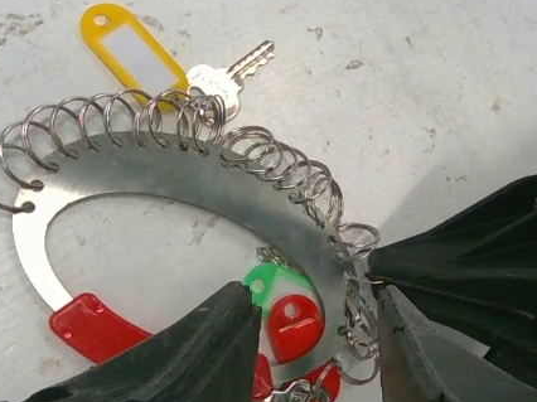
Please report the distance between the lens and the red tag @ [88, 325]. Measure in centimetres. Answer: The camera is 18.4 centimetres from the red tag @ [88, 325].
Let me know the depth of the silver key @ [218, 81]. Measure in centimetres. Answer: Somewhere near 23.0 centimetres.
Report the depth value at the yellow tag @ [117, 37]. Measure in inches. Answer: That's 8.4 inches.
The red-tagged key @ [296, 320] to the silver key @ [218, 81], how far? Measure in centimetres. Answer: Roughly 10.5 centimetres in a straight line.
